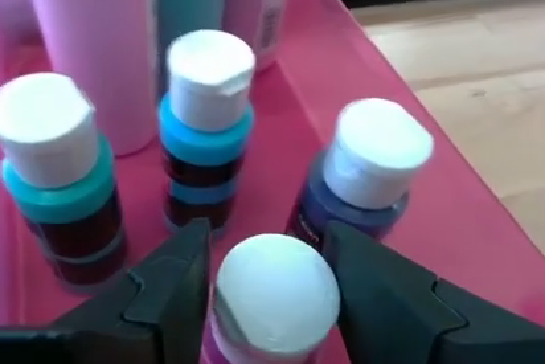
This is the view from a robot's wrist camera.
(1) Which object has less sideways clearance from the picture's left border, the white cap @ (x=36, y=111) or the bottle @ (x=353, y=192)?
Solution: the white cap
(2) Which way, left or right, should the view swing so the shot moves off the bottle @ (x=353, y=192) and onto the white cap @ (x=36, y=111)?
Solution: left
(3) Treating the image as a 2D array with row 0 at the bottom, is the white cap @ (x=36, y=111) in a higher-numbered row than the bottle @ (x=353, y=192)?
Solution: yes
